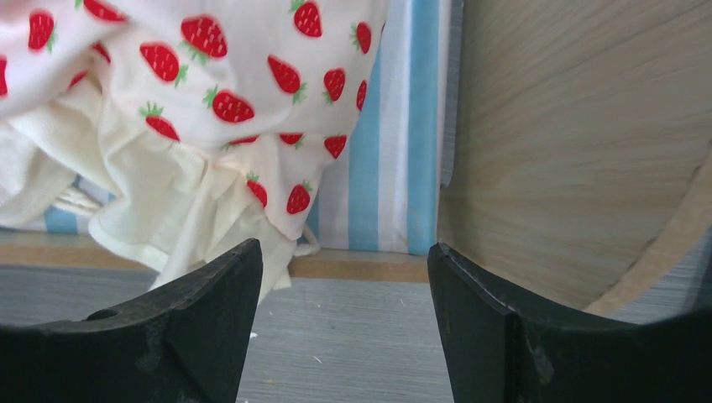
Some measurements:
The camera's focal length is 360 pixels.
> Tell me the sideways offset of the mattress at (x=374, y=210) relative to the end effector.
0.018 m to the right
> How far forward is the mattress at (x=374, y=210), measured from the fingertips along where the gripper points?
0.068 m
